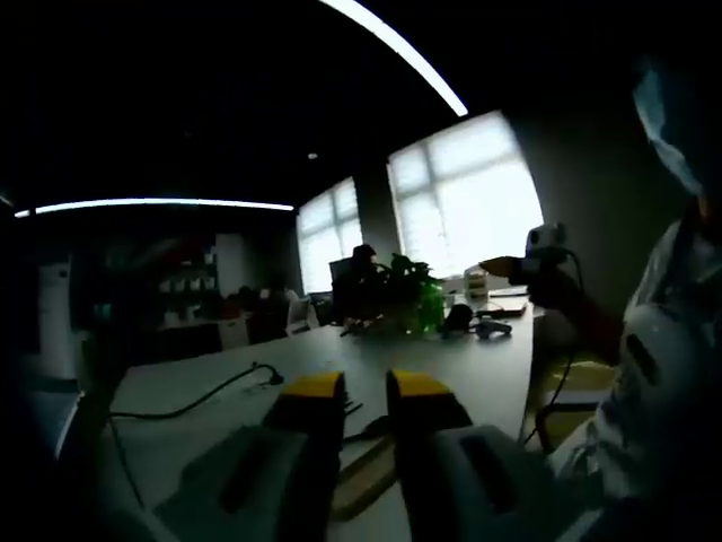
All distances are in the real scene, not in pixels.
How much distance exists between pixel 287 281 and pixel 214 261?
1806mm

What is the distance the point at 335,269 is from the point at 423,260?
4.092 ft

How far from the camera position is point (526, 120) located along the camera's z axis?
5.740 ft

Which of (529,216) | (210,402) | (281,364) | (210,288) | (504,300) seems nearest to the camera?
(210,402)

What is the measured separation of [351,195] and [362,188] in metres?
0.262

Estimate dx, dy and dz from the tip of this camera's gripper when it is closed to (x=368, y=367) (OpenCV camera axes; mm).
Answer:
(5, 240, 535)

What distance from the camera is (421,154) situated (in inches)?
108.68

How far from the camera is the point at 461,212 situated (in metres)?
2.485

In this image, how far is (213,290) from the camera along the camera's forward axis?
172.58 inches

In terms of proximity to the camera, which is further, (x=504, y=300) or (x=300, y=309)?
(x=300, y=309)

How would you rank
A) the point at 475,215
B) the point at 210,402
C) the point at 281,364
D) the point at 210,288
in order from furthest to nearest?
the point at 210,288, the point at 475,215, the point at 281,364, the point at 210,402

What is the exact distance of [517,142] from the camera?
1.892m

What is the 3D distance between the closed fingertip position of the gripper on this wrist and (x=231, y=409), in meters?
0.498

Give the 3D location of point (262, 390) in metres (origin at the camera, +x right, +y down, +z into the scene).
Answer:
(-0.282, 0.323, 0.529)

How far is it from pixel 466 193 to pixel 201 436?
2.831 metres

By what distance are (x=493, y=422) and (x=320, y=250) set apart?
420.0 cm

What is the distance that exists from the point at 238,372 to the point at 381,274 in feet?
2.528

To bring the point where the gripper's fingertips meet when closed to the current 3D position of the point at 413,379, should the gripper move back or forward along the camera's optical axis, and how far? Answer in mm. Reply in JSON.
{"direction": "back", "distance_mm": 22}

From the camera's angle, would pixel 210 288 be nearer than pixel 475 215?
No

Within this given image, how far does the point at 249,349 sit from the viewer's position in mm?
1005

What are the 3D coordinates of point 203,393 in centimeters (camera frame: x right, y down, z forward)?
(-45.7, 34.5, 47.2)

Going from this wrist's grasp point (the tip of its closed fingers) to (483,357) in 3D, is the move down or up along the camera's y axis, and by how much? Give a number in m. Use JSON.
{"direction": "down", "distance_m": 0.191}

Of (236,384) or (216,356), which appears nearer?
(236,384)

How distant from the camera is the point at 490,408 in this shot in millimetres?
318

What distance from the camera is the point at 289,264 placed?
504.9 centimetres

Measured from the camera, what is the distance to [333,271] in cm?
340.4

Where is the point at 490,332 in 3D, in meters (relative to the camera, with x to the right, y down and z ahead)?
(0.427, 0.219, 0.722)
